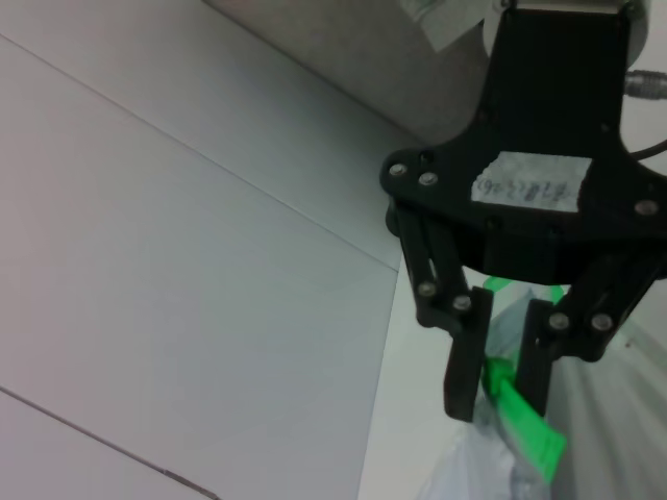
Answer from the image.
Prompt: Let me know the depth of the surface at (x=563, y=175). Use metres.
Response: 0.182 metres

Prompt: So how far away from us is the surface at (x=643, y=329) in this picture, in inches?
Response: 13.4 inches

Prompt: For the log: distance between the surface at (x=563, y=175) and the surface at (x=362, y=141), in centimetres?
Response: 83.1 centimetres

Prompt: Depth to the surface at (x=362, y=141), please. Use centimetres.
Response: 99.8 centimetres

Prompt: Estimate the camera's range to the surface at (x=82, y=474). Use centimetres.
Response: 49.9 centimetres

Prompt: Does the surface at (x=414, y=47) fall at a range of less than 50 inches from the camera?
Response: yes

